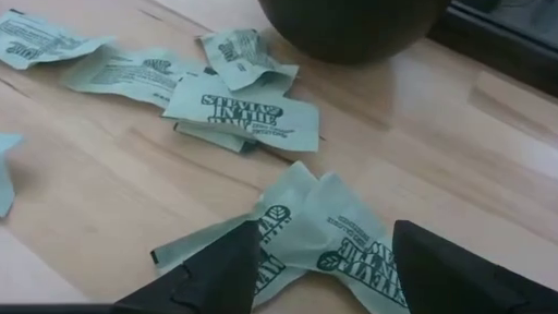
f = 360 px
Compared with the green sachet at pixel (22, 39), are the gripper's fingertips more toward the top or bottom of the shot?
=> bottom
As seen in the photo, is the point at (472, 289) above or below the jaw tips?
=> below
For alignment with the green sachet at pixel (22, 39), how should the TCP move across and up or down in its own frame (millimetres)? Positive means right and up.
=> -134, 56
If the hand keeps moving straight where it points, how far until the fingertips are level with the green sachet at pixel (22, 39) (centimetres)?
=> 7.4
